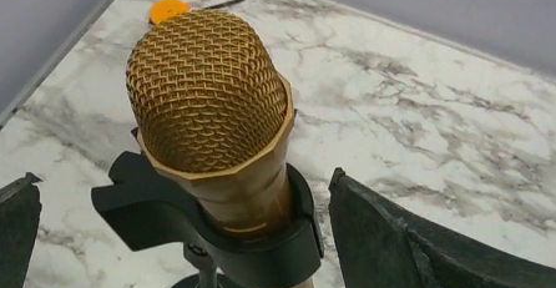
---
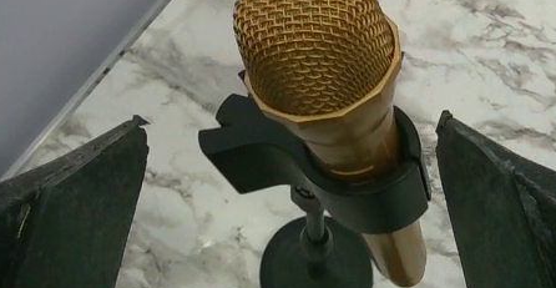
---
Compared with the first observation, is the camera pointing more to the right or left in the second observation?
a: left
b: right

a

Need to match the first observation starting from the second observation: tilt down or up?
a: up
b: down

a

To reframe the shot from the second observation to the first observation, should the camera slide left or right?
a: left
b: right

b

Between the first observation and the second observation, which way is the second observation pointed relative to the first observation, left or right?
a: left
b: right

a

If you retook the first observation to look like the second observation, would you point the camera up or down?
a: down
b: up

a

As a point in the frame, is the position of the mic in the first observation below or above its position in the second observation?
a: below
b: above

a

